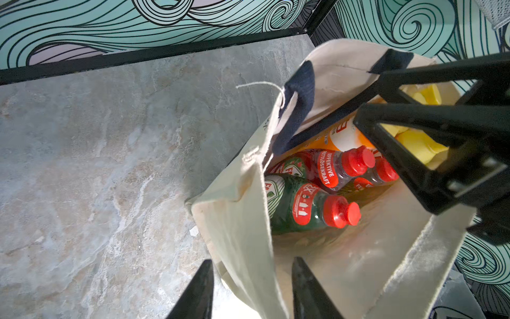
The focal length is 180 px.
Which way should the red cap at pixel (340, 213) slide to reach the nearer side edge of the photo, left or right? Right.
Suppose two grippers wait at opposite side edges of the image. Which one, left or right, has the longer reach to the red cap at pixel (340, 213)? Left.
